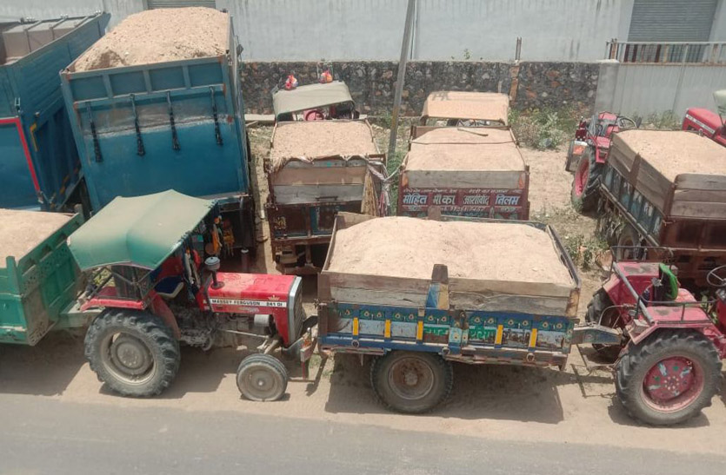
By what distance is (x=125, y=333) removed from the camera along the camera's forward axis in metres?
6.18

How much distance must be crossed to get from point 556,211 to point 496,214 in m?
3.50

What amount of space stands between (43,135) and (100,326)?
155 inches

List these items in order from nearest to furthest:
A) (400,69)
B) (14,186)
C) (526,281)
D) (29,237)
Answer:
(526,281), (29,237), (14,186), (400,69)

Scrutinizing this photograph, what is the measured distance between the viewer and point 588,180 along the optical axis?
10.6 meters

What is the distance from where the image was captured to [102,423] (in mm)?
6055

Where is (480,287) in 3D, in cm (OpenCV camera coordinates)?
(109, 47, 548)

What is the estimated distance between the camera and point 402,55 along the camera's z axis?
11.0 metres

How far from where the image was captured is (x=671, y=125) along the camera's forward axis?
14984 mm

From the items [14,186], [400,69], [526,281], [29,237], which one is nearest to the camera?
[526,281]

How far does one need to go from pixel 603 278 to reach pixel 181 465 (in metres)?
5.64

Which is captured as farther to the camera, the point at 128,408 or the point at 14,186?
the point at 14,186

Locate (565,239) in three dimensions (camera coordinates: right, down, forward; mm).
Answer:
(3348, 29, 9758)

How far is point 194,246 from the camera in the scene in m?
6.54

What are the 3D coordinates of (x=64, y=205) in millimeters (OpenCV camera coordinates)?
(-4652, -502, 9211)

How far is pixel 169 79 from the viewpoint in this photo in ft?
25.8

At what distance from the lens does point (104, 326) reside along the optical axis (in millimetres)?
6133

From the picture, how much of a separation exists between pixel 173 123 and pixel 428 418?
5102 millimetres

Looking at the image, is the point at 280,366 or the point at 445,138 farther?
the point at 445,138

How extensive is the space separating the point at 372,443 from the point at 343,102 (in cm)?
806

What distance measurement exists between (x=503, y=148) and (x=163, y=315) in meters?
5.29

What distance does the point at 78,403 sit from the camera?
6359 mm
